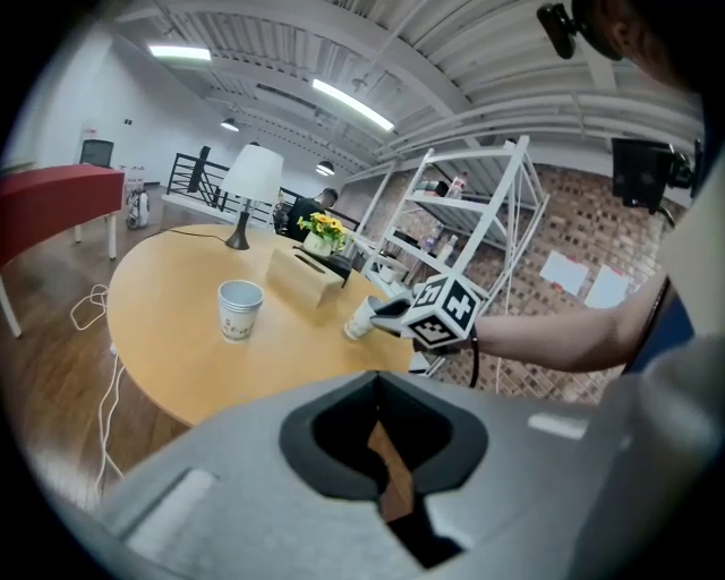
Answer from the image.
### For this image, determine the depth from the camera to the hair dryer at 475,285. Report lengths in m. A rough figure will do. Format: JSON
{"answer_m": null}

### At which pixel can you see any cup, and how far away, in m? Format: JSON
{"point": [239, 309], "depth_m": 0.22}

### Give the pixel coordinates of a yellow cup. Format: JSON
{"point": null}

